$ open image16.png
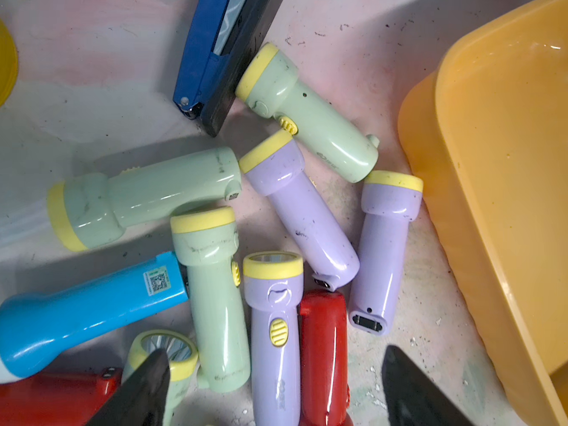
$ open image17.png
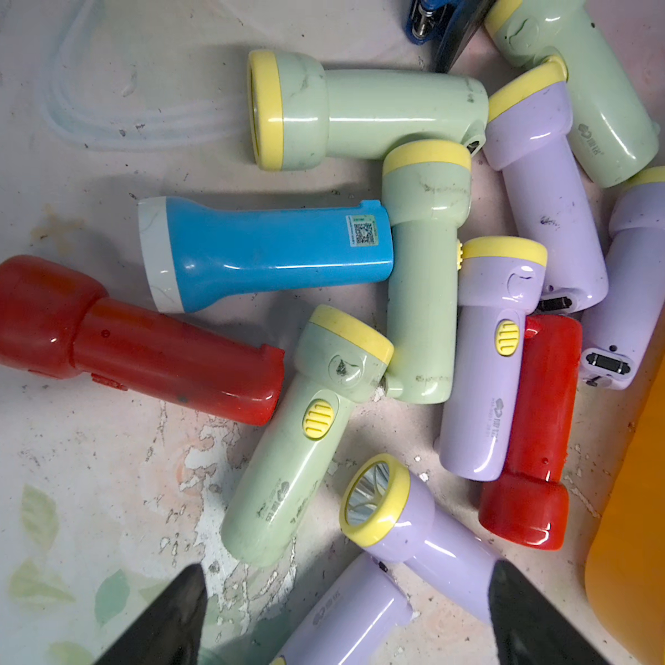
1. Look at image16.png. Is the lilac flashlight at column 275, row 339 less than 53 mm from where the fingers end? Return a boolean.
false
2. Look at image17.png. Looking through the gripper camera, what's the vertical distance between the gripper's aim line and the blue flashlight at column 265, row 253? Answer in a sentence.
Offset is 50 mm up.
